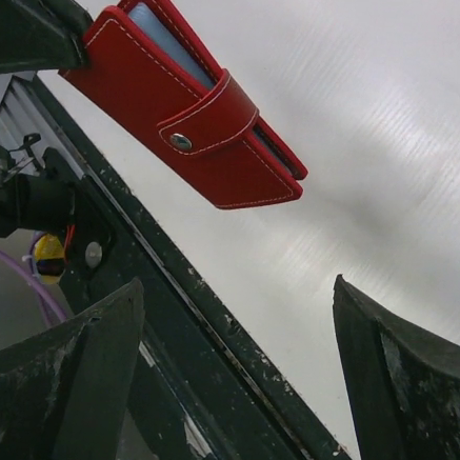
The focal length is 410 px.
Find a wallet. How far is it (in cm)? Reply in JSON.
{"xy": [152, 76], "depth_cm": 15.0}
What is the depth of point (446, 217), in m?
0.259
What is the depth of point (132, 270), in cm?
43.1
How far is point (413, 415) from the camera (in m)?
0.074
